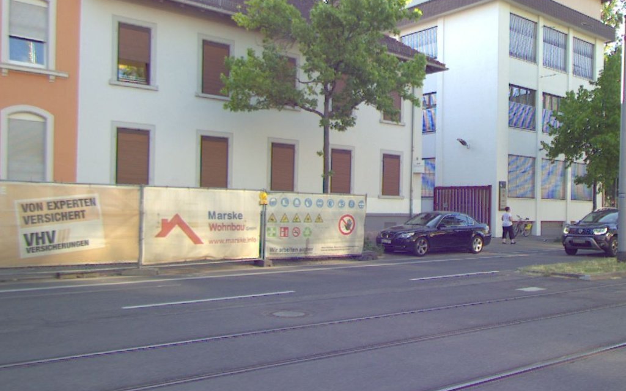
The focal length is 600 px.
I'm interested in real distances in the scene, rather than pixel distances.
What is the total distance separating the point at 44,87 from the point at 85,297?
11192 mm

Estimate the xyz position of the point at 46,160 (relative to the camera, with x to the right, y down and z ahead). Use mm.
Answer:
(-7819, -997, 19020)

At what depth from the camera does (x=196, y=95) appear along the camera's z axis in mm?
21684

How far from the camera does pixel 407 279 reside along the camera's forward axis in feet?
38.4

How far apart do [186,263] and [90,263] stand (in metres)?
2.24

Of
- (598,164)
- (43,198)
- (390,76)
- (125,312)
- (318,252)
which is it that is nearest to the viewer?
(125,312)

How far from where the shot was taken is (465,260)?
52.6 feet

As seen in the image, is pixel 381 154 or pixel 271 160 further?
pixel 381 154

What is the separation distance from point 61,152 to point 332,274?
1052 cm

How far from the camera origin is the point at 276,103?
21.3 meters

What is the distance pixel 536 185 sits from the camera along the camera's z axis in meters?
33.4

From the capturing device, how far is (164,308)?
28.4 ft

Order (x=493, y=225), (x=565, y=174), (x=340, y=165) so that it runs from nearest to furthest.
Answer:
(x=340, y=165), (x=493, y=225), (x=565, y=174)

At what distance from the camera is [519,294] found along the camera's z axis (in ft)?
32.9

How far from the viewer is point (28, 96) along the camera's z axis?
61.6 feet

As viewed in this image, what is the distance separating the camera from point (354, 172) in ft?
84.6

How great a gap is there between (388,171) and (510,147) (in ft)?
30.4

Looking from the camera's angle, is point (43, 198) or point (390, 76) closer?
point (43, 198)

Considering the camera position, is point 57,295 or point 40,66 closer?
point 57,295

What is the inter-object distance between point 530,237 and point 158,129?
17.2 metres

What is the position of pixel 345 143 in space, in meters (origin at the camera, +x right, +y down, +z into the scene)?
(1.40, -2.11, 25.38)

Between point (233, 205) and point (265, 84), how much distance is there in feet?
15.0

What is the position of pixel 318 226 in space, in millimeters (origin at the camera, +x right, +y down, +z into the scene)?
(205, 874, 17629)
